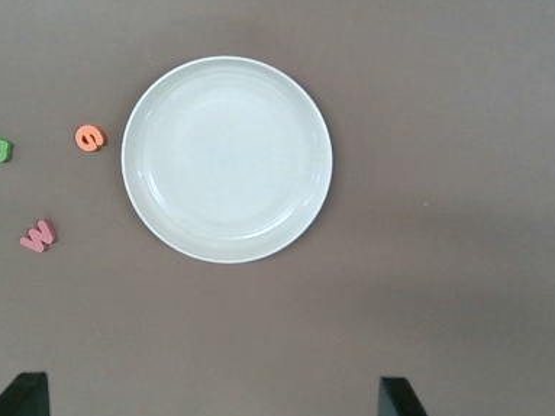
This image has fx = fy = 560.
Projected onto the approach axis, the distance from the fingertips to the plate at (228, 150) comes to 15 in.
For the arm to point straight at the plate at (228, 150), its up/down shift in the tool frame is 2 in up.
